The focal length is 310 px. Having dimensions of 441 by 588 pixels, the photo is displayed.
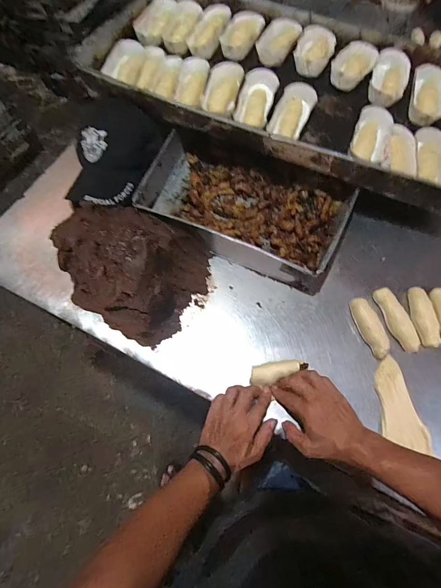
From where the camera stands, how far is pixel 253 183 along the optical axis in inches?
24.91

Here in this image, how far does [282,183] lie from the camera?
0.70 meters

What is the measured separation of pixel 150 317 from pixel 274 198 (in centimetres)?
34.6

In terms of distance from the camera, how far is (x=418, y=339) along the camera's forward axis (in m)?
0.51

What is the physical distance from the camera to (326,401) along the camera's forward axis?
430 mm

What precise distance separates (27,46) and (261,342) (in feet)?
7.89

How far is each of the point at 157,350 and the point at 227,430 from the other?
0.17 m

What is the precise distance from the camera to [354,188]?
577 millimetres

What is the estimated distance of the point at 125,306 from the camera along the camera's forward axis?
0.47 metres

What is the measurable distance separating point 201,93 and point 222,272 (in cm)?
36.0

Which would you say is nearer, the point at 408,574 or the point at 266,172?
the point at 408,574

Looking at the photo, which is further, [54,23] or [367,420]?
[54,23]

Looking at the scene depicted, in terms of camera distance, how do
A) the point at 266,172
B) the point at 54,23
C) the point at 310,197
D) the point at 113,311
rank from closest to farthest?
the point at 113,311 < the point at 310,197 < the point at 266,172 < the point at 54,23

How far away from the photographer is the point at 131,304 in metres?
0.46

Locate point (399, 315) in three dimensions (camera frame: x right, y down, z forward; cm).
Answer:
(30.1, 3.5, 51.8)

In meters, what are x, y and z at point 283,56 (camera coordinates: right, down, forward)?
(0.137, -0.510, 0.661)

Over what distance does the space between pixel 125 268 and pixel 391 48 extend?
29.30 inches

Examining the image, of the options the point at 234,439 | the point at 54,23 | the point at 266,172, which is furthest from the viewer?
the point at 54,23

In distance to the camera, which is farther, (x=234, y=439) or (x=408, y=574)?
(x=234, y=439)

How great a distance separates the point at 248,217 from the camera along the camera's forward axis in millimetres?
595

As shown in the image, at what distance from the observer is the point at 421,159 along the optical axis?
603 millimetres

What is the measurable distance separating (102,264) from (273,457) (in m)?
0.64

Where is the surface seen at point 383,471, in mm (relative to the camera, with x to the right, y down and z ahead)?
(193, 211, 364)
